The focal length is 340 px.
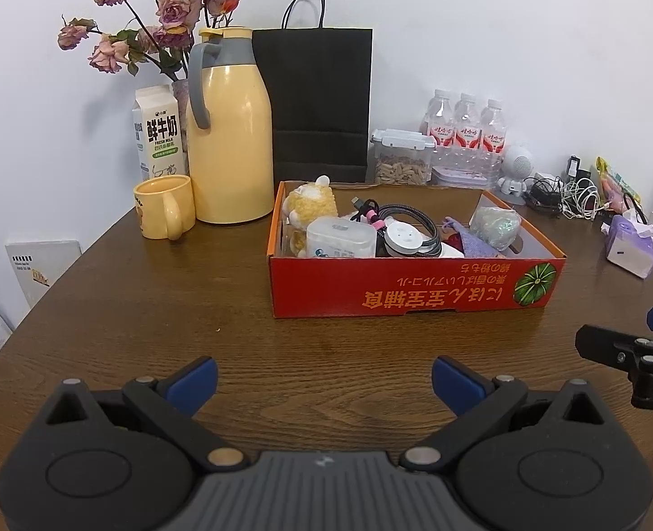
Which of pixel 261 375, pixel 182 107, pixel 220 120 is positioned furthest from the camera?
pixel 182 107

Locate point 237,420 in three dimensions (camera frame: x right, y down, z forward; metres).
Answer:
(-0.067, 0.116, 0.228)

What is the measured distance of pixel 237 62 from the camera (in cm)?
42.4

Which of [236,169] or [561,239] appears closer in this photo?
[236,169]

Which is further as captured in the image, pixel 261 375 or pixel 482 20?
pixel 482 20

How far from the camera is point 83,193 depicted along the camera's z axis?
0.745 metres

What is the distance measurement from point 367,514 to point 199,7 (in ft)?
2.035

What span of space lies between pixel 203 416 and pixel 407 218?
0.342 metres

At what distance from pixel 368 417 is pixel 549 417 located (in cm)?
18.8

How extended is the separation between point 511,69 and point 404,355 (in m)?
0.715

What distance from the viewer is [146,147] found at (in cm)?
51.7

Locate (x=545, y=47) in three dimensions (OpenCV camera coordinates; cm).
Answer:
(52.6, -53.0, 55.4)

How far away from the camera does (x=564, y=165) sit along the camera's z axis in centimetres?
70.7

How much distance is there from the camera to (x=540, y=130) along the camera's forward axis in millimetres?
666

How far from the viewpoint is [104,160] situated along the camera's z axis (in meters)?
0.703

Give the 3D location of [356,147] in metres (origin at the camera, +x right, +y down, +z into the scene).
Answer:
(0.055, -0.219, 0.599)

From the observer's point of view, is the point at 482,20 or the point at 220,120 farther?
the point at 482,20

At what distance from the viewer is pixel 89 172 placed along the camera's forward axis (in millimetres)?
716

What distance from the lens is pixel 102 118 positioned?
648mm

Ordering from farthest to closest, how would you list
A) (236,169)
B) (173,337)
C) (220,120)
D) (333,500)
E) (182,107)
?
1. (182,107)
2. (236,169)
3. (220,120)
4. (173,337)
5. (333,500)

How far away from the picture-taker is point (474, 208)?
523mm

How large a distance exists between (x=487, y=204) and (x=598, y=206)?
1.534ft

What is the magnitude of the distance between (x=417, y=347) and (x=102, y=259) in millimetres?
448
